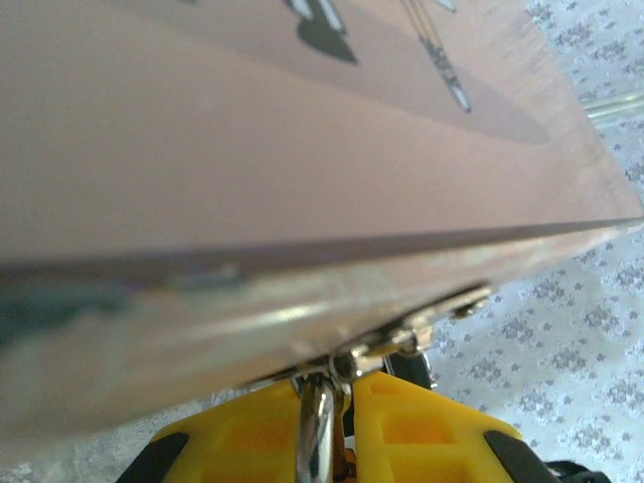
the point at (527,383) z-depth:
64.4 centimeters
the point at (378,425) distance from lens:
6.9 centimeters
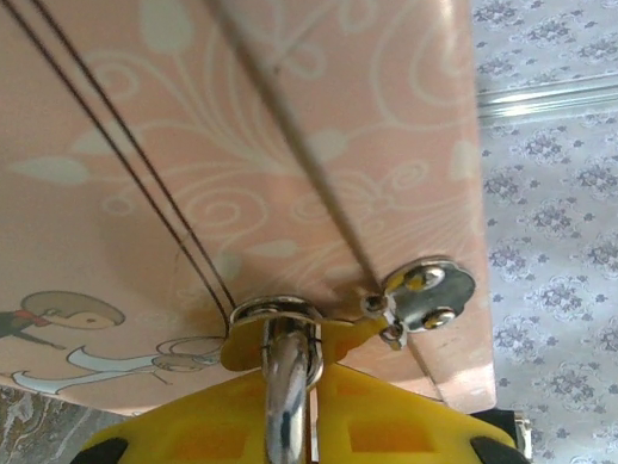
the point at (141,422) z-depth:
6.7 centimeters
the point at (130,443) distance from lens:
6.3 centimeters
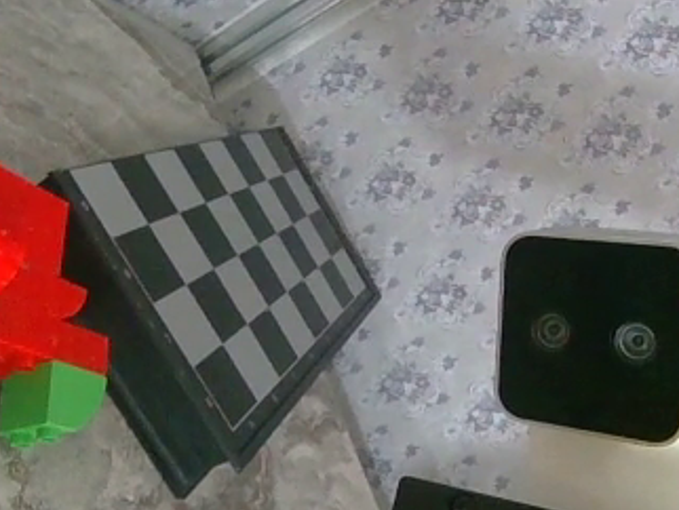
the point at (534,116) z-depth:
73.1 centimeters
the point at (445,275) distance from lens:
75.0 centimeters
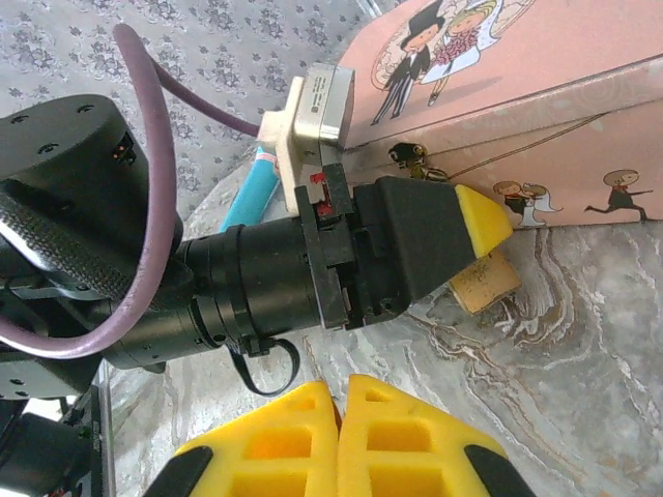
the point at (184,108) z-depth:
64.6 centimeters
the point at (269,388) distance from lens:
28.7 centimeters
